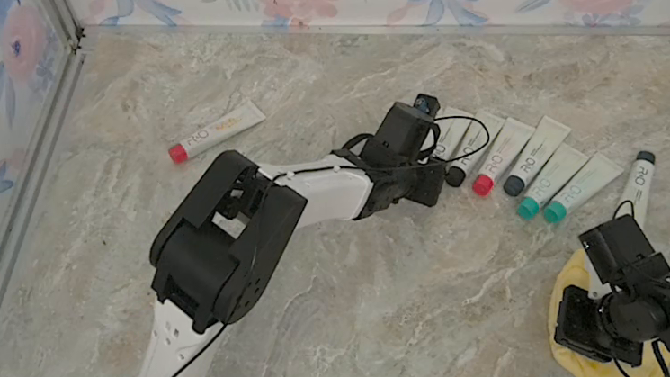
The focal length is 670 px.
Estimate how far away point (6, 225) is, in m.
1.037
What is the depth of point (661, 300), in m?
0.636
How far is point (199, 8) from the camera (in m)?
1.230
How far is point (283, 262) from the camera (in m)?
0.557
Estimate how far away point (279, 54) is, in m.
1.203
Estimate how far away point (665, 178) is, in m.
1.031
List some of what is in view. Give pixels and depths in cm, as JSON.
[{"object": "dark green cap toothpaste tube", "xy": [550, 132], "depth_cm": 109.0}]
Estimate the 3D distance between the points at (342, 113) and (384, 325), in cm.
35.9
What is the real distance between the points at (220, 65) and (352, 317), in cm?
50.9
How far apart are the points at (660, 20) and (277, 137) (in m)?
0.751
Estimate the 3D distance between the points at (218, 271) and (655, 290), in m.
0.407
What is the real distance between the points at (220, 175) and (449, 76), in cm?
64.4
